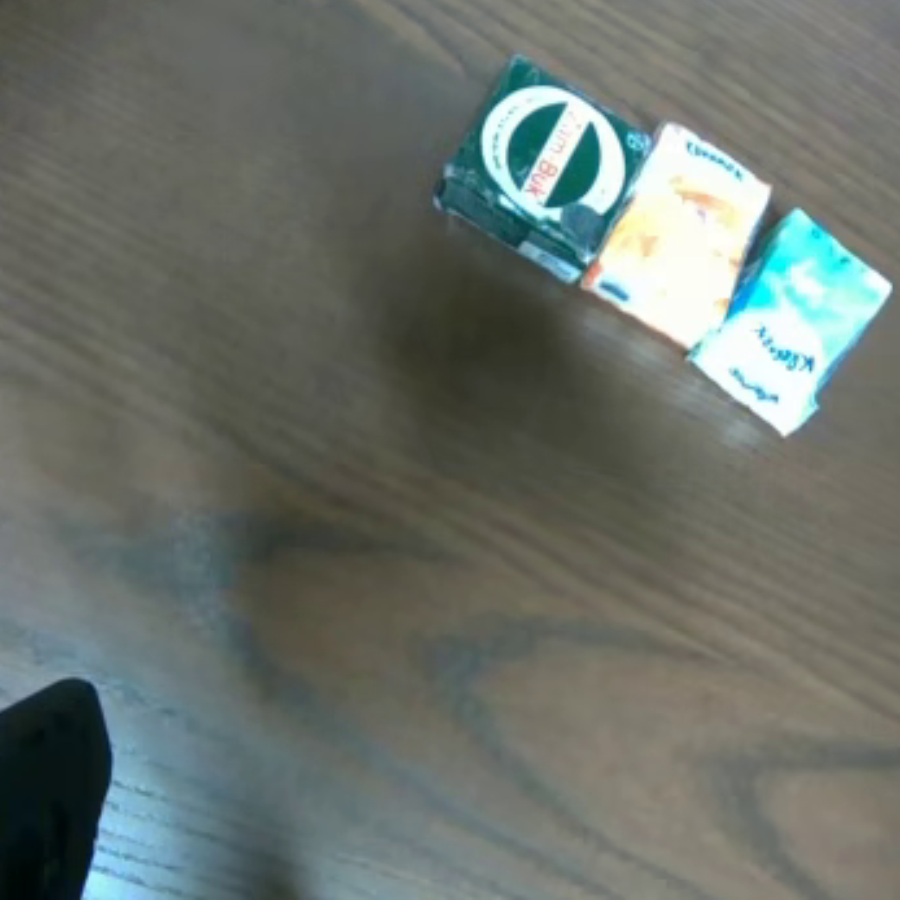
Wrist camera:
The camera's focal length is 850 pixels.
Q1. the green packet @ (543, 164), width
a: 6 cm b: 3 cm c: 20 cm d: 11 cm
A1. a

